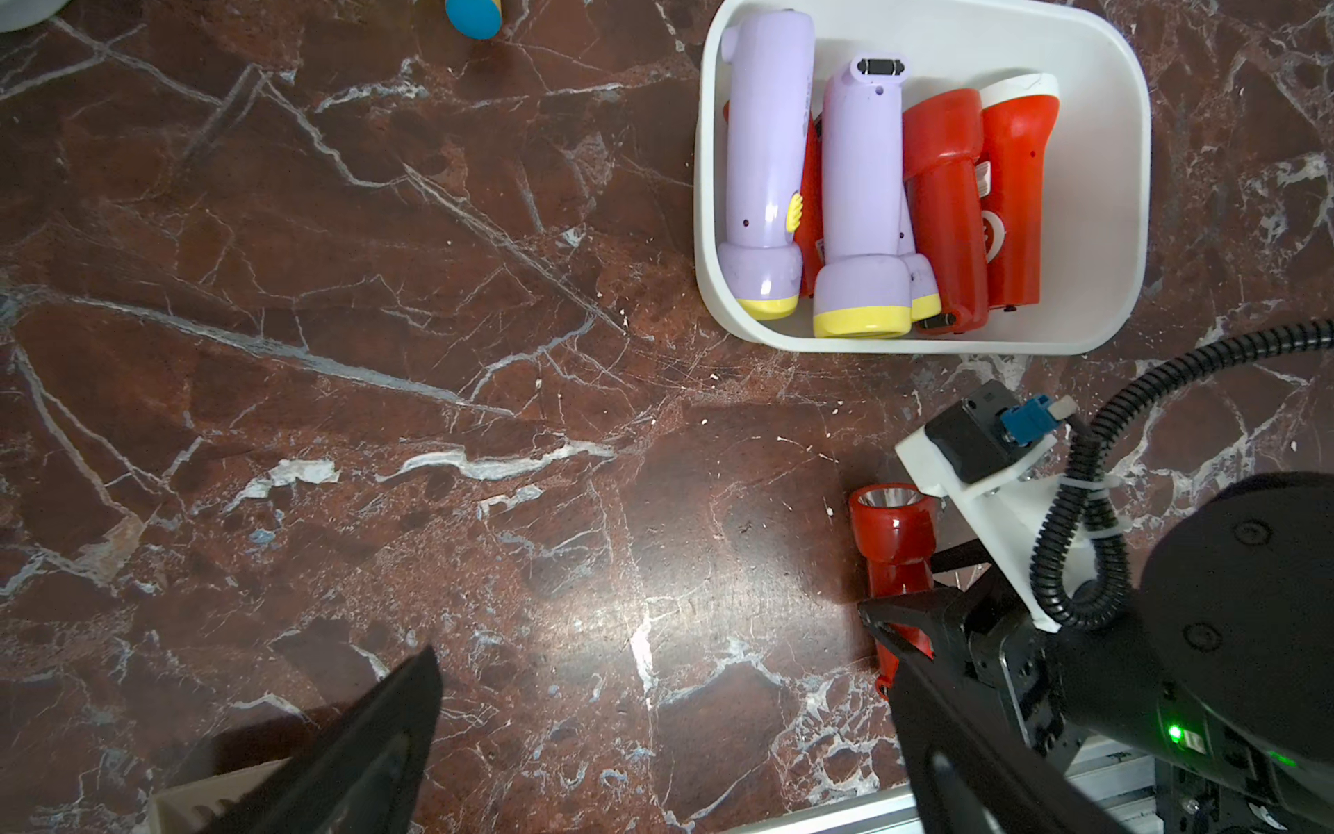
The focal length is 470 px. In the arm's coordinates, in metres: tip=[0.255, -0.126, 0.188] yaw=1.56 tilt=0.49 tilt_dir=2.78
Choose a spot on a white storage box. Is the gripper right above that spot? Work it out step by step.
White storage box: pixel (966, 42)
Where the gripper would land: (608, 505)
Error right in the picture: about 0.186 m
Error up in the picture: about 0.235 m
Picture right, in the arm's axes = (cos(yaw), sin(yaw)) = (cos(1.56), sin(1.56)) = (0.011, 1.000)
Picture up, in the arm's axes = (-sin(yaw), cos(yaw)) = (-1.000, 0.011)
Move = error right * picture right + error up * picture up = 0.186 * (0.011, 1.000) + 0.235 * (-1.000, 0.011) = (-0.233, 0.189) m
New position = tip + move = (0.255, -0.126) + (-0.233, 0.189) = (0.022, 0.063) m
Distance to move = sqrt((-0.233)^2 + 0.189^2) = 0.300 m
Lined up (within 0.02 m)? 0.300 >= 0.02, so no
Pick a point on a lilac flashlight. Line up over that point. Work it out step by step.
Lilac flashlight: pixel (771, 44)
Where the gripper would land: (608, 505)
Error right in the picture: about 0.063 m
Error up in the picture: about 0.196 m
Picture right, in the arm's axes = (cos(yaw), sin(yaw)) = (cos(1.56), sin(1.56)) = (0.011, 1.000)
Picture up, in the arm's axes = (-sin(yaw), cos(yaw)) = (-1.000, 0.011)
Move = error right * picture right + error up * picture up = 0.063 * (0.011, 1.000) + 0.196 * (-1.000, 0.011) = (-0.195, 0.065) m
New position = tip + move = (0.255, -0.126) + (-0.195, 0.065) = (0.060, -0.061) m
Distance to move = sqrt((-0.195)^2 + 0.065^2) = 0.206 m
Lined up already (within 0.02 m)? 0.206 >= 0.02, so no
